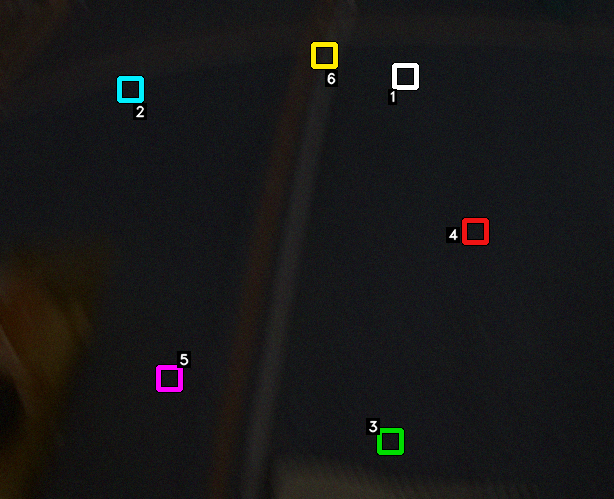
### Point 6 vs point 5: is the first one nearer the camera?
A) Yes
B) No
B

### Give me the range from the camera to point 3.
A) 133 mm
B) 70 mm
A

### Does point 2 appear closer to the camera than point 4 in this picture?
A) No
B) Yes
A

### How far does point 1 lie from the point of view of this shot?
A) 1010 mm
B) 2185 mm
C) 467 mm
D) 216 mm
D

